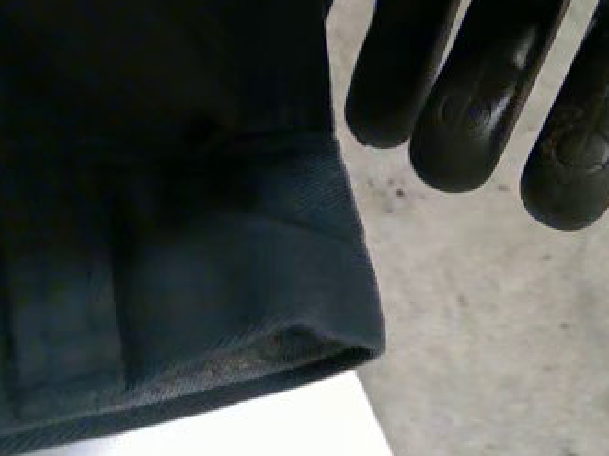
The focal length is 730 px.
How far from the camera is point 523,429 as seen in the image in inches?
18.31

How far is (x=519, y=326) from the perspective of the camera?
46.3cm

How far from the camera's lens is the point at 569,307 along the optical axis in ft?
1.488

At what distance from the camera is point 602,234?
44.6cm

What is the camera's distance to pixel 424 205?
477 mm

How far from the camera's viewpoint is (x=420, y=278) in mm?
480

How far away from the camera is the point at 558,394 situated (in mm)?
458

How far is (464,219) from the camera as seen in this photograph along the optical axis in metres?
0.470

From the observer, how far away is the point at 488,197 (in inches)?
18.31
